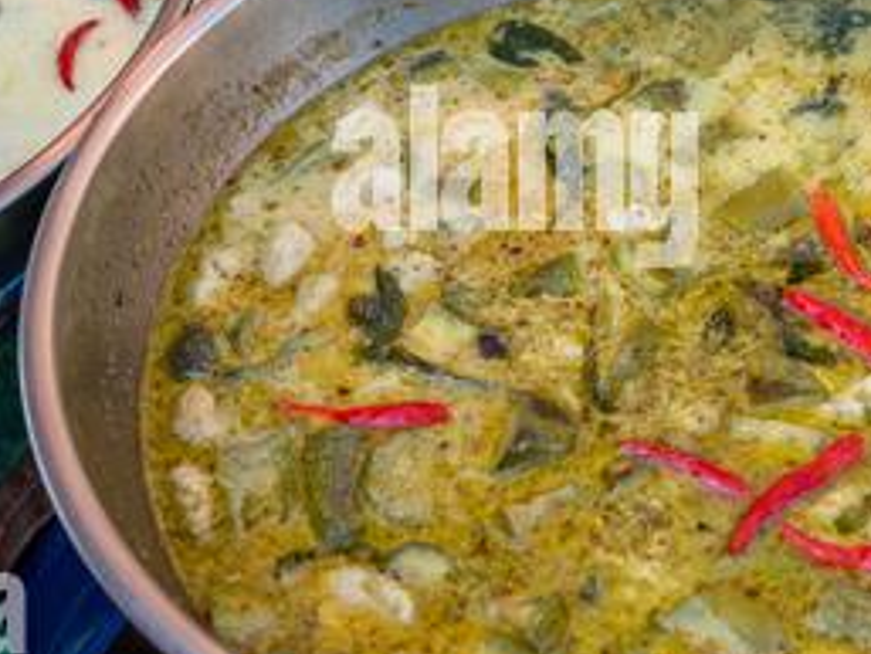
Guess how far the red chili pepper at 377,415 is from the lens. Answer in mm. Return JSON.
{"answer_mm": 900}

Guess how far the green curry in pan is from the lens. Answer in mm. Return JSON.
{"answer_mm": 895}

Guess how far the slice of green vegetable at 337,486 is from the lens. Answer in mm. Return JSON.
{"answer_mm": 884}

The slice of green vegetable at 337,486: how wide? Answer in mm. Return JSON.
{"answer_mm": 18}

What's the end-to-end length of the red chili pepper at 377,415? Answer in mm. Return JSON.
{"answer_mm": 56}

